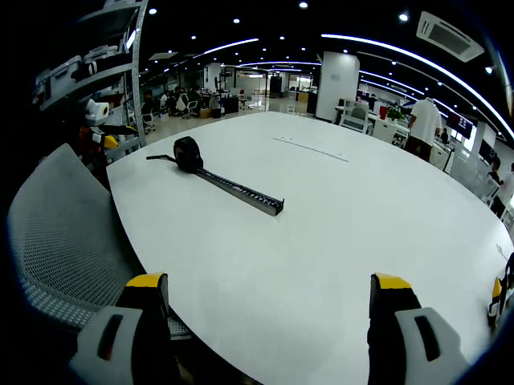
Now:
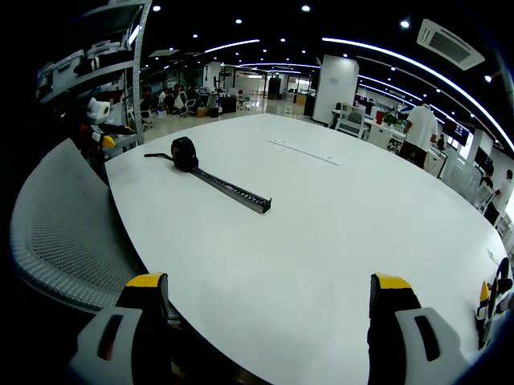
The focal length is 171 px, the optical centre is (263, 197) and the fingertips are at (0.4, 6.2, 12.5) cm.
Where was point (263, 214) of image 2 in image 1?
[275, 216]
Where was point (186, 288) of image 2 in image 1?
[189, 291]
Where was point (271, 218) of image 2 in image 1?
[283, 219]
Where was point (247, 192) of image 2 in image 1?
[257, 192]
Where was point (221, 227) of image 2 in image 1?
[229, 231]
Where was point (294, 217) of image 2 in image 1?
[307, 218]
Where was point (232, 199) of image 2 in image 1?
[241, 200]
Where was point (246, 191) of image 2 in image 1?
[256, 192]
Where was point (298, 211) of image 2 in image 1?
[311, 211]
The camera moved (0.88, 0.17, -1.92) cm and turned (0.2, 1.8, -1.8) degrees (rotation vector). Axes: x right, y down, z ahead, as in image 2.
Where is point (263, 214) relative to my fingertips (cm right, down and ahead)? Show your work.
Same point in image 1: (275, 216)
Lens distortion: small
Corrected for the turn = (275, 216) rotated by (-0.2, -1.8, 1.8) degrees = (269, 217)
Parallax in x = 269 - 263 = 6 px, too small to triangulate
Estimated depth ≈ 33.0 cm
Right of the camera = (x - centre x) · depth / focal length = (263 - 263) · 33.0 / 171 = 0.0 cm
Down from the camera = (y - centre y) · depth / focal length = (214 - 197) · 33.0 / 171 = 3.3 cm
From the fingertips = (right, down, depth) - fingertips = (0.0, 3.3, 33.0) - (0.4, 6.2, 12.5) = (-0.4, -2.9, 20.5) cm
If I closed now, would that point be between the fingertips? no
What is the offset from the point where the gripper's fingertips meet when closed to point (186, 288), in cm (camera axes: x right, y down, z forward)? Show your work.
Same point in image 1: (189, 291)
Lens distortion: too large to triangulate
Estimated depth ≈ 19.5 cm
Right of the camera ≈ -10.7 cm
Down from the camera ≈ 12.7 cm
From the fingertips = (right, down, depth) - fingertips = (-10.7, 12.7, 19.5) - (0.4, 6.2, 12.5) = (-11.1, 6.5, 7.0) cm
If I closed now, would that point be between the fingertips? no
